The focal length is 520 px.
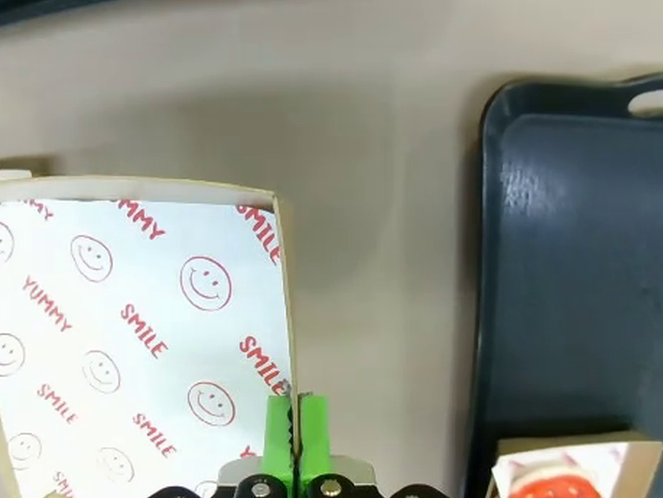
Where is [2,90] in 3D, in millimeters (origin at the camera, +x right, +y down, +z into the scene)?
(-220, -113, 297)

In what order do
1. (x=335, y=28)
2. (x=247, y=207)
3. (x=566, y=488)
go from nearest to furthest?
(x=247, y=207), (x=335, y=28), (x=566, y=488)

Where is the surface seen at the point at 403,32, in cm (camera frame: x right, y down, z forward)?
(4.3, -12.5, 28.5)

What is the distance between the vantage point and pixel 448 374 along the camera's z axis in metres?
0.34

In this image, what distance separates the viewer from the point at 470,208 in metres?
0.31

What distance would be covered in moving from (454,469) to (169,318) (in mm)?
283

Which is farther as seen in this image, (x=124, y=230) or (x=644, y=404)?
(x=644, y=404)

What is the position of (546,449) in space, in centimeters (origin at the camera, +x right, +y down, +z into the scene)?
(14.6, 13.0, 31.2)

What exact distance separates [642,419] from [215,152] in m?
0.36

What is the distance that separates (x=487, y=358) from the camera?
0.32m

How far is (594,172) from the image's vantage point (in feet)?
0.97

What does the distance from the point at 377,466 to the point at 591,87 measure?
289 mm

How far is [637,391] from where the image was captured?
0.33m

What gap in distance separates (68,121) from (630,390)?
429 millimetres

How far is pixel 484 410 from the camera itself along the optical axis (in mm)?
334

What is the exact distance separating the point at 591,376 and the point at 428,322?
12.7 centimetres

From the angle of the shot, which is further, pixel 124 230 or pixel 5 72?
pixel 5 72

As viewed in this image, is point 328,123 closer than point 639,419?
Yes

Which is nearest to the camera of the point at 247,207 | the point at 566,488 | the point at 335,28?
the point at 247,207

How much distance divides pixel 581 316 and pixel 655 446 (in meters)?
0.12

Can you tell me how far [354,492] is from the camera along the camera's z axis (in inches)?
3.86

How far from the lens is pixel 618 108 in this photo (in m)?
0.28

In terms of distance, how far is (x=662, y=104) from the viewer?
28.1 centimetres
